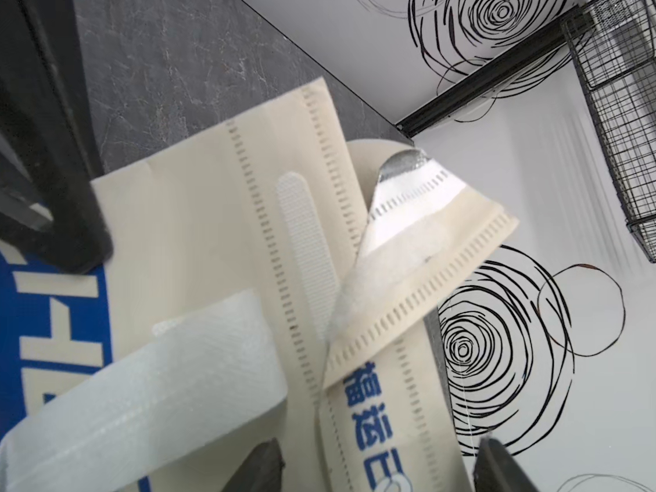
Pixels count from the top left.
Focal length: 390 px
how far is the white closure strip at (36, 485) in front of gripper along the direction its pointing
Around 0.7 centimetres to go.

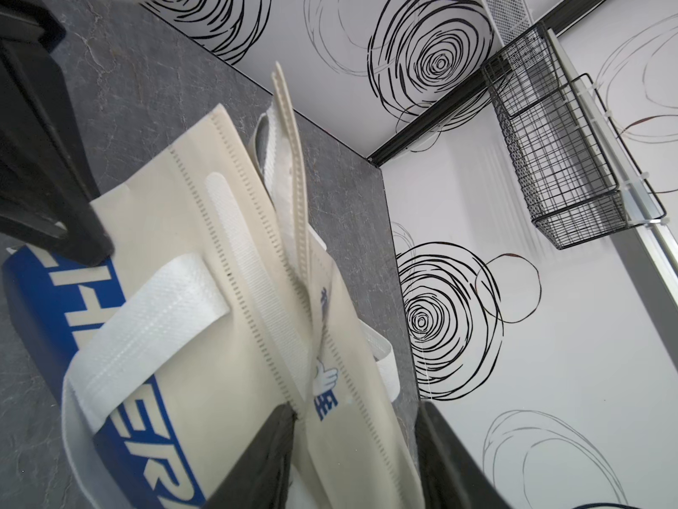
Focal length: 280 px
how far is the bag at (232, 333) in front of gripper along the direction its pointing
Around 2.4 centimetres to go.

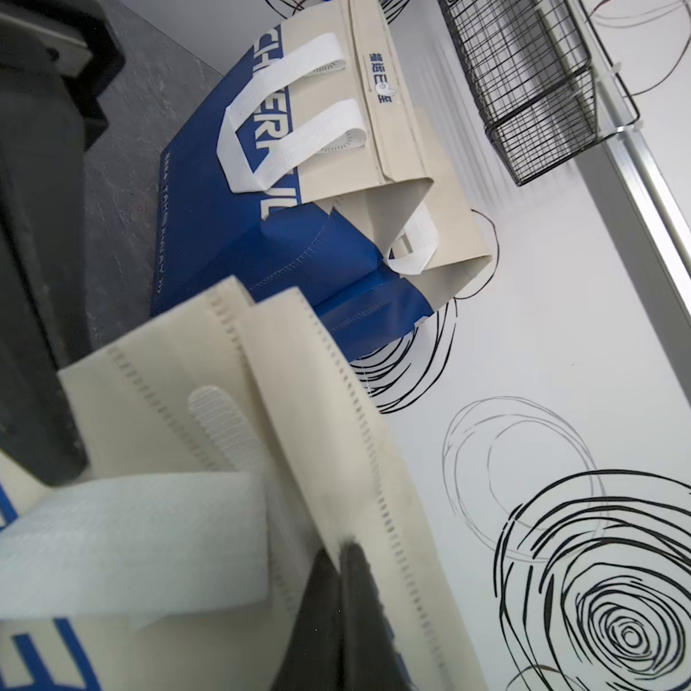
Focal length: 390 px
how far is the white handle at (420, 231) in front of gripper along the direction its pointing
Around 28.2 centimetres to go.

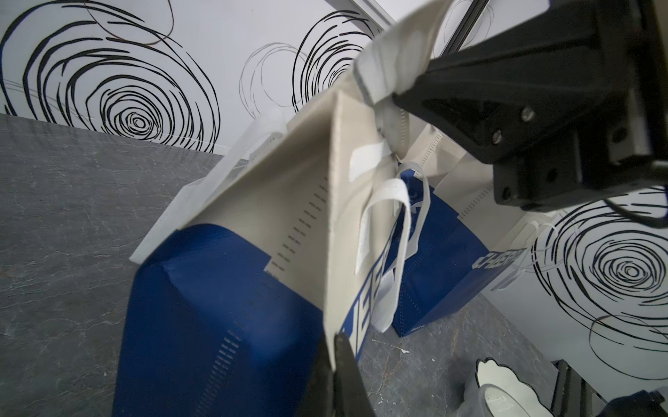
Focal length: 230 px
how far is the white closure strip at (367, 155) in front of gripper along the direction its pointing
Around 3.9 centimetres to go.

